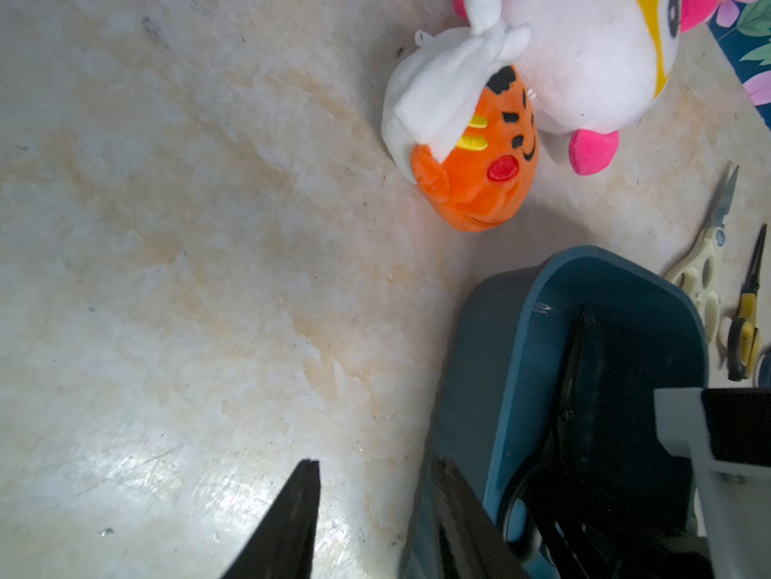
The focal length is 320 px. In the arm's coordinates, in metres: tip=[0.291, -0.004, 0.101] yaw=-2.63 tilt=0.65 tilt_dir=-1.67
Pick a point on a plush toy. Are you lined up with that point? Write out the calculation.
Plush toy: pixel (458, 113)
Going straight down, the gripper lands at: (316, 398)
Error right in the picture ≈ 0.047 m
Error up in the picture ≈ 0.125 m
Picture right, in the arm's axes = (cos(yaw), sin(yaw)) = (cos(-2.63), sin(-2.63)) = (-0.872, -0.490)
Picture up, in the arm's axes = (-sin(yaw), cos(yaw)) = (0.490, -0.872)
Move = error right × picture right + error up × picture up = 0.047 × (-0.872, -0.490) + 0.125 × (0.490, -0.872) = (0.020, -0.132) m
Goal = tip + move = (0.291, -0.004) + (0.020, -0.132) = (0.311, -0.136) m
Length of the move = √(0.020² + (-0.132)²) = 0.134 m
Lined up (within 0.02 m)? 0.134 ≥ 0.02, so no
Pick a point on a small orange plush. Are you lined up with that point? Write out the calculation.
Small orange plush: pixel (477, 187)
Going straight down, the gripper lands at: (316, 398)
Error right in the picture ≈ 0.065 m
Error up in the picture ≈ 0.099 m
Picture right, in the arm's axes = (cos(yaw), sin(yaw)) = (cos(-2.63), sin(-2.63)) = (-0.872, -0.490)
Picture up, in the arm's axes = (-sin(yaw), cos(yaw)) = (0.490, -0.872)
Move = error right × picture right + error up × picture up = 0.065 × (-0.872, -0.490) + 0.099 × (0.490, -0.872) = (-0.008, -0.118) m
Goal = tip + move = (0.291, -0.004) + (-0.008, -0.118) = (0.283, -0.122) m
Length of the move = √((-0.008)² + (-0.118)²) = 0.118 m
Lined up (within 0.02 m)? 0.118 ≥ 0.02, so no
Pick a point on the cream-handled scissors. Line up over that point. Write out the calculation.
Cream-handled scissors: pixel (696, 272)
Going straight down, the gripper lands at: (316, 398)
Error right in the picture ≈ 0.348 m
Error up in the picture ≈ 0.074 m
Picture right, in the arm's axes = (cos(yaw), sin(yaw)) = (cos(-2.63), sin(-2.63)) = (-0.872, -0.490)
Picture up, in the arm's axes = (-sin(yaw), cos(yaw)) = (0.490, -0.872)
Move = error right × picture right + error up × picture up = 0.348 × (-0.872, -0.490) + 0.074 × (0.490, -0.872) = (-0.267, -0.235) m
Goal = tip + move = (0.291, -0.004) + (-0.267, -0.235) = (0.024, -0.239) m
Length of the move = √((-0.267)² + (-0.235)²) = 0.356 m
Already lined up (within 0.02 m)? 0.356 ≥ 0.02, so no
